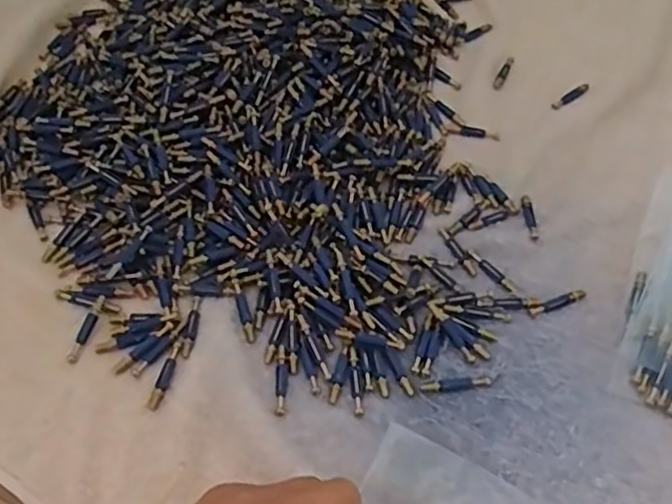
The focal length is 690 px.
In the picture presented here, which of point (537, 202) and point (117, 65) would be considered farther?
point (117, 65)

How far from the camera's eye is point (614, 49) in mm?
556

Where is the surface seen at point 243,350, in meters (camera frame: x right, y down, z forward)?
(-0.052, 0.056, 0.390)

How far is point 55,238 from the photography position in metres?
0.43

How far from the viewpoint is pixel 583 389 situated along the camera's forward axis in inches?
15.26

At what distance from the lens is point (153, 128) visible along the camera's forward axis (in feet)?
1.51

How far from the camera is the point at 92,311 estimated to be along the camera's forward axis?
1.291 feet

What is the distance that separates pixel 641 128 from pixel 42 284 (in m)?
0.43

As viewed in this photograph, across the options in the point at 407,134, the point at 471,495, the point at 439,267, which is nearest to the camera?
the point at 471,495

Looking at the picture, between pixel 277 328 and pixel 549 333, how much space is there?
162mm

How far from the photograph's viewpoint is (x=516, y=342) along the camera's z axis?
0.40 m

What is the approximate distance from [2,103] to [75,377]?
229 millimetres

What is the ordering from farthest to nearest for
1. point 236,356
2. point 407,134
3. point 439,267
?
point 407,134
point 439,267
point 236,356

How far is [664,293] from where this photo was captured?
1.317ft

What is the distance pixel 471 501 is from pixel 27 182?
1.098 ft

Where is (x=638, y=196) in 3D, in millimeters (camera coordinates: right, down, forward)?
(208, -38, 470)

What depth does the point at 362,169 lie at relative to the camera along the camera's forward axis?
1.521 ft

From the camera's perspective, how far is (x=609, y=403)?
38.3cm

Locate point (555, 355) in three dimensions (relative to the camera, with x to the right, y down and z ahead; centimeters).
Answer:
(12.8, 6.0, 40.0)

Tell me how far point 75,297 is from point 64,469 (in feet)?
0.34

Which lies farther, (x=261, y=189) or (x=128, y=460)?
(x=261, y=189)

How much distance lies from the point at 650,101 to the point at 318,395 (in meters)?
0.35

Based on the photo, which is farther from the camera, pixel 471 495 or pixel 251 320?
pixel 251 320
